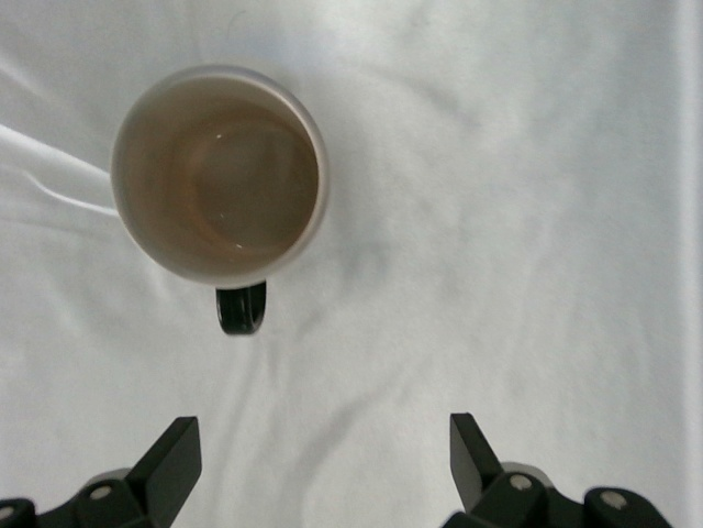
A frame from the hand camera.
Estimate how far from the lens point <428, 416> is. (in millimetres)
291 millimetres.
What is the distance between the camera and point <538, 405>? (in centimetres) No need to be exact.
29 centimetres, roughly.
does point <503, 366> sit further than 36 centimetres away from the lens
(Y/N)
N
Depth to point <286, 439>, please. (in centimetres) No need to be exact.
I'd estimate 29 centimetres.
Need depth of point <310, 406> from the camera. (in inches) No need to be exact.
The camera is 11 inches from point <310, 406>.
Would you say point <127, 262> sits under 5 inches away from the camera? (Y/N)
N
